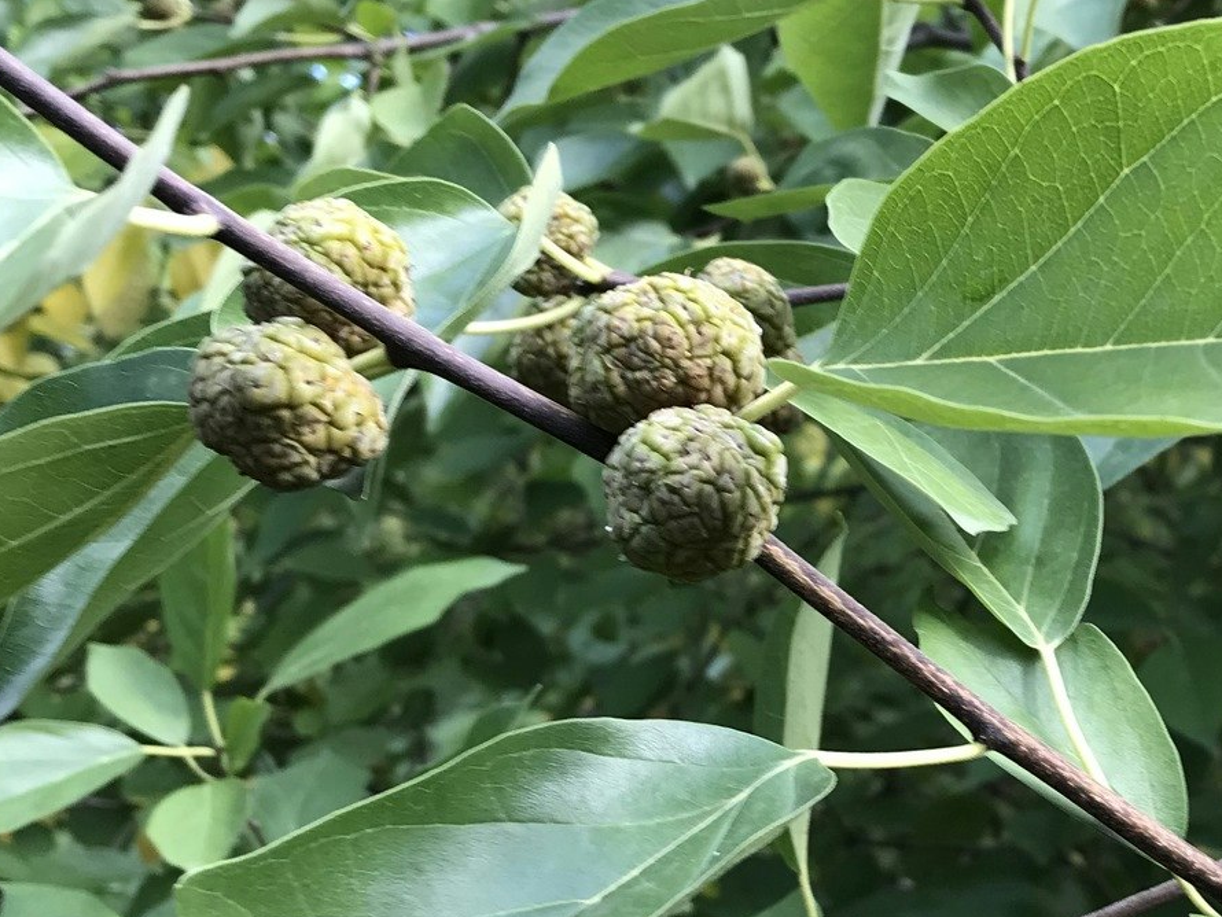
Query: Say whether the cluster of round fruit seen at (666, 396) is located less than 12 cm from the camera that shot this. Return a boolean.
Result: False
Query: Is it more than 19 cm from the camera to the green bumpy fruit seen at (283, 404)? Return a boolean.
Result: True
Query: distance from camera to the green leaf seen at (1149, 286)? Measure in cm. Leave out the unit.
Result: 24.9
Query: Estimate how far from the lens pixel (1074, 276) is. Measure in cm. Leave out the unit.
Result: 25.5
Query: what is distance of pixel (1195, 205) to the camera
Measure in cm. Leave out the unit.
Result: 24.2
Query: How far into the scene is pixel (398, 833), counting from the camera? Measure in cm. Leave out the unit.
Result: 24.4
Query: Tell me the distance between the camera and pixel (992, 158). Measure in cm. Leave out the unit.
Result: 25.6
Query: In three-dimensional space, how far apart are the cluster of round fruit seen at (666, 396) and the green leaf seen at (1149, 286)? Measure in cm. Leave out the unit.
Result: 6.5
